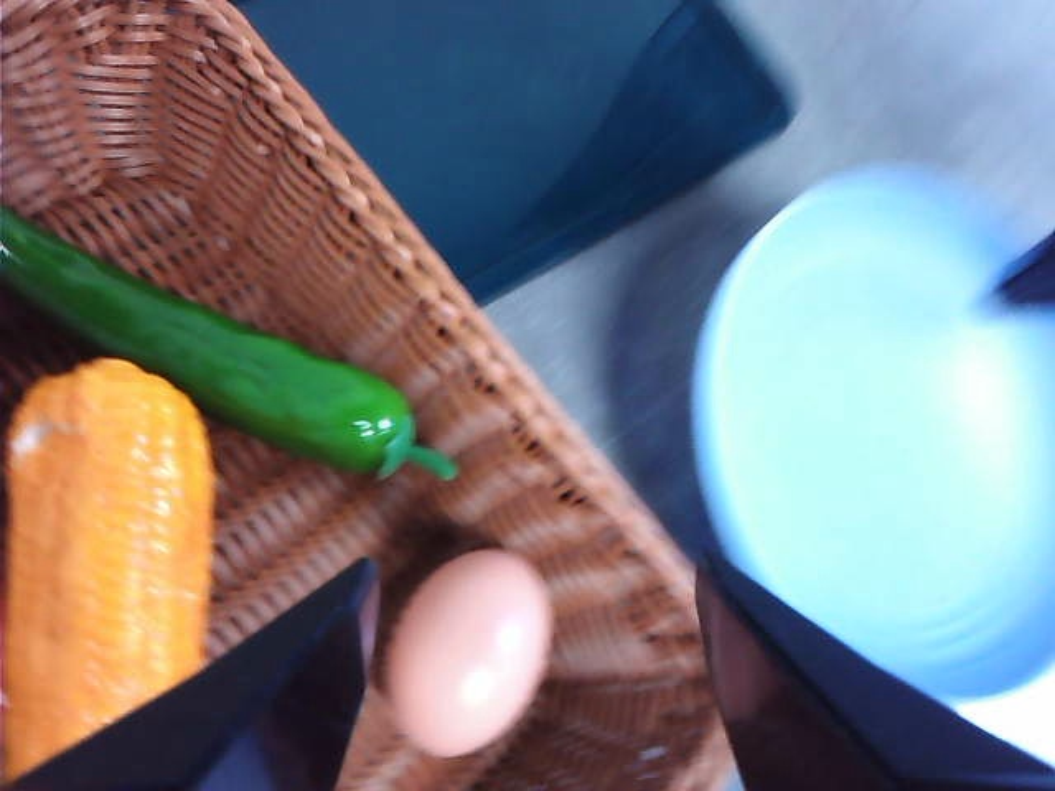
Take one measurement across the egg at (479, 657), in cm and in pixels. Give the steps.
Actual span ≈ 4.4 cm
Edges: (400, 618), (537, 686)
Span in pixels = √((537 − 400)² + (686 − 618)²) = 153 px
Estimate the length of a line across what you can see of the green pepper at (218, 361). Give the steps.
Actual span ≈ 2.7 cm
Edges: (199, 403), (236, 322)
Span in pixels = √((236 − 199)² + (403 − 322)²) = 89 px
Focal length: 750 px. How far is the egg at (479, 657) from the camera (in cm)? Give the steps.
Depth = focal length × actual span / span in pixels = 750 × 4.4 / 153 = 21.6 cm
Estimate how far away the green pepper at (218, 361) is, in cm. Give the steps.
Depth = focal length × actual span / span in pixels = 750 × 2.7 / 89 = 22.8 cm
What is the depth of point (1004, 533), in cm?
35.5
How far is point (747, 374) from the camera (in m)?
0.334
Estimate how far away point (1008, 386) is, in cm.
37.5
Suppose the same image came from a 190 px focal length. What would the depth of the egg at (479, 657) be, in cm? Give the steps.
Depth = focal length × actual span / span in pixels = 190 × 4.4 / 153 = 5.5 cm
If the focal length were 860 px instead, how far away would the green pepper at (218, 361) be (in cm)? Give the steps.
Depth = focal length × actual span / span in pixels = 860 × 2.7 / 89 = 26.1 cm
